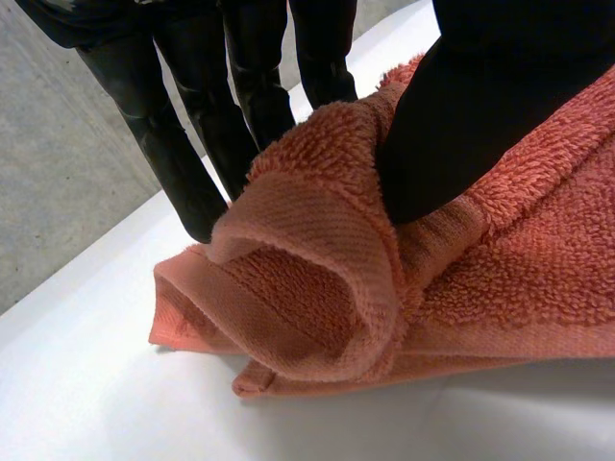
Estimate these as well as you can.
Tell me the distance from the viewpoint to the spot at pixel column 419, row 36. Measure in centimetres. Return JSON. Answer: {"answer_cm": 47.3}
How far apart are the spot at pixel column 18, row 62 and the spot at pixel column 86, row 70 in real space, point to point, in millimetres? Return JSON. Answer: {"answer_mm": 72}
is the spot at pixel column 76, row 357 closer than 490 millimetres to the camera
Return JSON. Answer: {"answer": true}
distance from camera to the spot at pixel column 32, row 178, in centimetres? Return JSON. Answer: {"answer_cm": 48.1}
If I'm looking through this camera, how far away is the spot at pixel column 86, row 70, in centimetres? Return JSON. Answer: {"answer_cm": 50.6}
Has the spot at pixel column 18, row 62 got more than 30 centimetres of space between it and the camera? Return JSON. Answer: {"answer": true}
